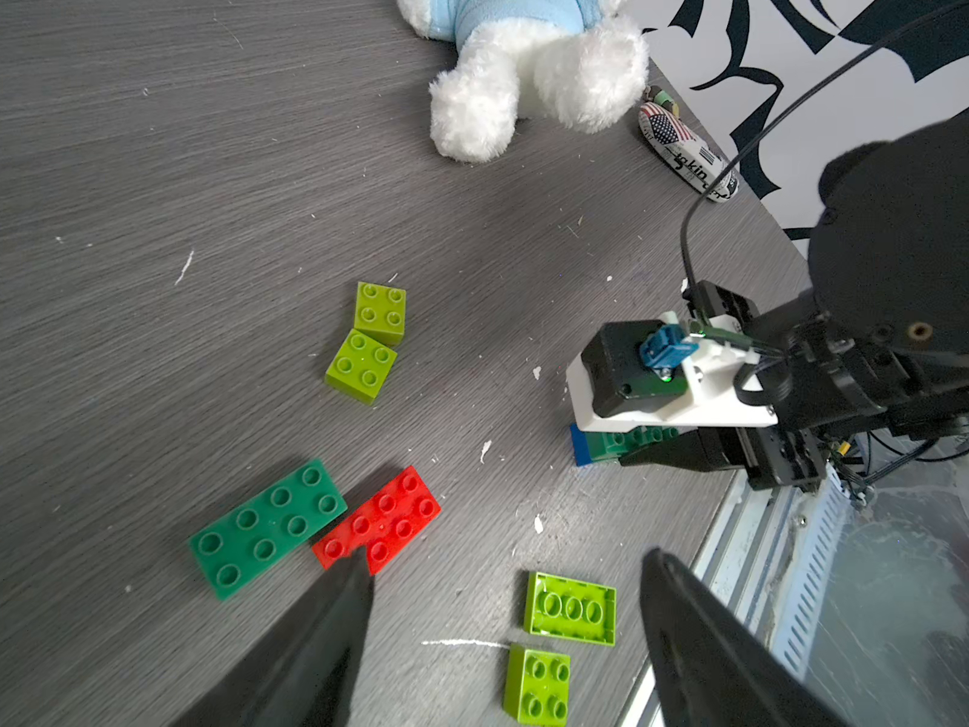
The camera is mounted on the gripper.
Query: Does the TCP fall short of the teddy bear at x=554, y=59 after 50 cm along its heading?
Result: no
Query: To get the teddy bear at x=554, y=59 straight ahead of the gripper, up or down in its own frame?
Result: up
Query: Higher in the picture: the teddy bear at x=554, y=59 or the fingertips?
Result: the teddy bear at x=554, y=59
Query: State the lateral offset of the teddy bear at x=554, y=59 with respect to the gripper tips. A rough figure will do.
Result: 5 cm right
